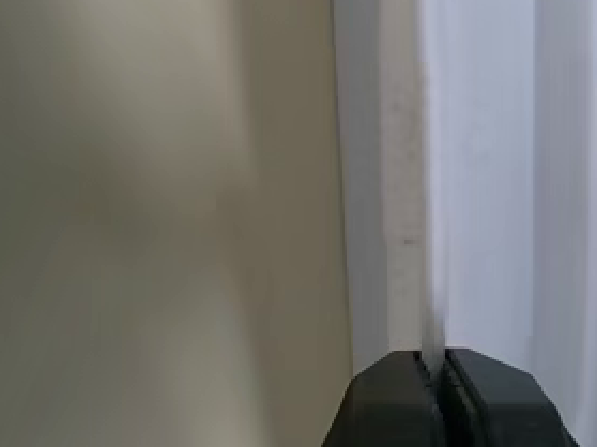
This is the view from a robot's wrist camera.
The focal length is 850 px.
From where the picture was taken, the spot at pixel (182, 253) is about 0.121m away.
The scene depth at the spot at pixel (371, 411) is 0.075m.
The range from the camera to the spot at pixel (531, 127) is 0.167m.
Between the spot at pixel (123, 219) and the spot at pixel (546, 150), the one that lies farther from the camera is the spot at pixel (546, 150).
In this image, the spot at pixel (330, 131) is behind the spot at pixel (191, 52) by roughly 0.020m.
The estimated distance from the spot at pixel (330, 131) to the spot at pixel (191, 52) is 0.030m.
Measured point to point, the spot at pixel (531, 127) and the spot at pixel (182, 253) are 0.081m apart.
